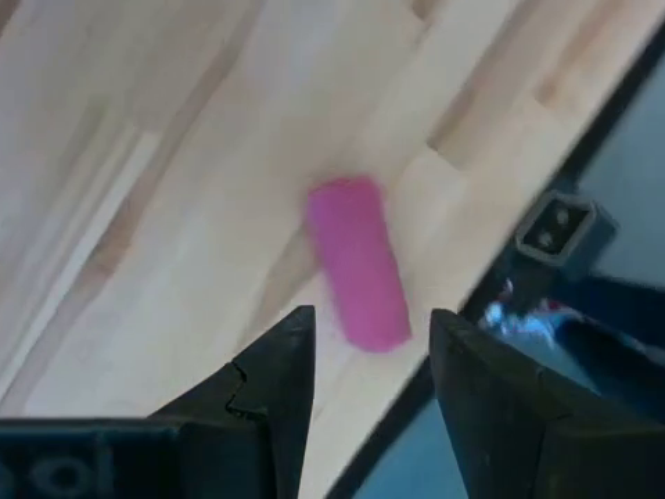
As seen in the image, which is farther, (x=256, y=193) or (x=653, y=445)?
(x=256, y=193)

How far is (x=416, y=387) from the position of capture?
334mm

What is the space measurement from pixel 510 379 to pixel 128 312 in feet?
0.836

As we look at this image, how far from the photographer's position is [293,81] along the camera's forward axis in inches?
10.32

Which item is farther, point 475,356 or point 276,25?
point 276,25

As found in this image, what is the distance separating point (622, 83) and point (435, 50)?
14.6 cm

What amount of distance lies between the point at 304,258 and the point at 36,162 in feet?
0.518

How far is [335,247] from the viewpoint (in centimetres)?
26.0

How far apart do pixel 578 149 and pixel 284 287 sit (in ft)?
0.754

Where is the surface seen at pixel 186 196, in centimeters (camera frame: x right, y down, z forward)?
(-8.6, -3.1, 26.4)

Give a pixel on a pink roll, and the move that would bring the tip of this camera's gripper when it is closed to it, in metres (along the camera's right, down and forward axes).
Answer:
(356, 264), offset (0.003, -0.011, 0.154)

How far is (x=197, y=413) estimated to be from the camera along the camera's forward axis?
60 mm

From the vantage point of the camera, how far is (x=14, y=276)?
0.830ft

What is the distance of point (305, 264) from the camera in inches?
11.46

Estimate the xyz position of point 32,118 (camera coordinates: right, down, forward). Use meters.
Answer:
(-0.158, -0.069, 0.236)

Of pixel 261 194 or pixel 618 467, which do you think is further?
pixel 261 194

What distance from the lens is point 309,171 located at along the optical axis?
0.277 m

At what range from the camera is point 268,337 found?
0.088 metres
